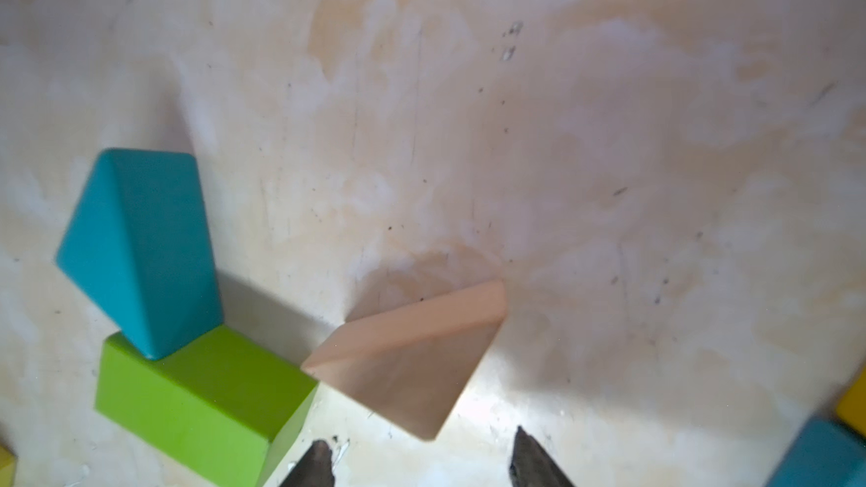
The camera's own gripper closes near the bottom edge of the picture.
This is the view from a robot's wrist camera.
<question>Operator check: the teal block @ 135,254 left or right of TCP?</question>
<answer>left</answer>
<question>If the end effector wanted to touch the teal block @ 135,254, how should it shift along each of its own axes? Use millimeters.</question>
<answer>left: 85, then up: 47, then forward: 25</answer>
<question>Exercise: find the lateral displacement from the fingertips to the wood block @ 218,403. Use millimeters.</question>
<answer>left: 64</answer>
